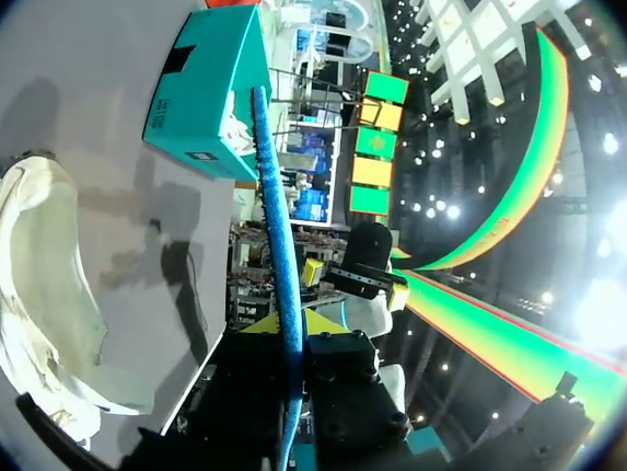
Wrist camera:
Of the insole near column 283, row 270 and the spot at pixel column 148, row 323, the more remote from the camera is the spot at pixel column 148, row 323.
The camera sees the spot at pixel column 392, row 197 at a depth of 689 cm.
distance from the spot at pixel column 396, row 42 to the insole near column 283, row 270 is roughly 819 cm
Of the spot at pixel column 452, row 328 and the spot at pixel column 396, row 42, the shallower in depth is the spot at pixel column 452, row 328.
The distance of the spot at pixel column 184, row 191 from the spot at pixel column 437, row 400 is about 610 cm.
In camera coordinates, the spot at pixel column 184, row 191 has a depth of 46 cm.
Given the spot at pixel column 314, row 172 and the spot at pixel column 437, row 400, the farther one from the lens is the spot at pixel column 314, row 172.
